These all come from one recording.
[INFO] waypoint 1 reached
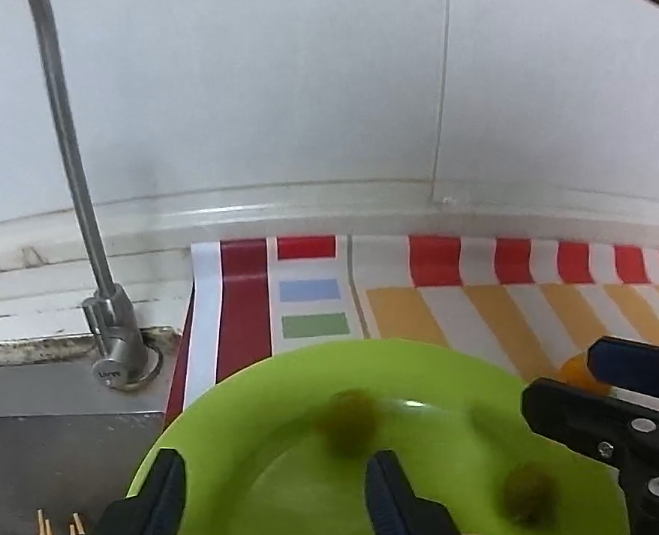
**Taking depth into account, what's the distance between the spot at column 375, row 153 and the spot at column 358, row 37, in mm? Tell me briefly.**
That's roughly 84 mm.

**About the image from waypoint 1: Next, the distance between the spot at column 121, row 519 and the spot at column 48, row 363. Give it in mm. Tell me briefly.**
About 242 mm apart.

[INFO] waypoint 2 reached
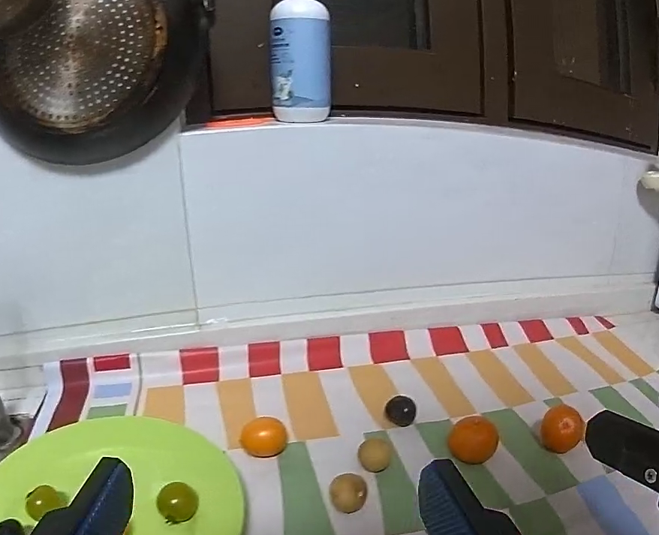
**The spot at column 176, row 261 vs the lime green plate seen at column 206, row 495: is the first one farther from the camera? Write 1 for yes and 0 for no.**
1

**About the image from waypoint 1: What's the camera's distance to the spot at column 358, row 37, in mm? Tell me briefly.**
Somewhere near 275 mm.

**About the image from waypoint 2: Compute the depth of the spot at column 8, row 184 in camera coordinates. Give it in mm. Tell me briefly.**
Somewhere near 379 mm.

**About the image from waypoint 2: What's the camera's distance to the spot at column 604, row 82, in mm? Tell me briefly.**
Its depth is about 595 mm.

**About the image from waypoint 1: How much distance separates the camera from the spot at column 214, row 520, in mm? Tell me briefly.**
About 164 mm.

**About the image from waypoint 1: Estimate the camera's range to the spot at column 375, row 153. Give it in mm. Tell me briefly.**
Around 322 mm.

